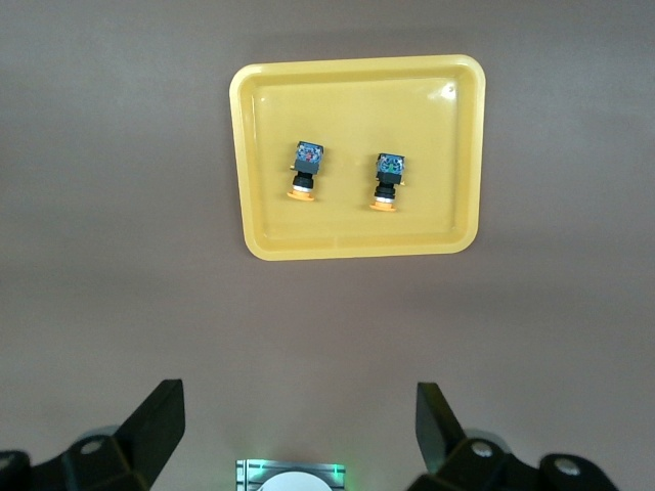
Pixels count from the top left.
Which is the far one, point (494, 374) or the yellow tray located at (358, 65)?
Point (494, 374)

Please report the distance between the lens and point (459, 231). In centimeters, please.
57.8 centimeters

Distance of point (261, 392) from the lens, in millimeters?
662 millimeters

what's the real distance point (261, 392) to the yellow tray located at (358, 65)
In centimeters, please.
52.4 centimeters

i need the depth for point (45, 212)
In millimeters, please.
584 millimeters

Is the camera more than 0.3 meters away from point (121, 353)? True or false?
True

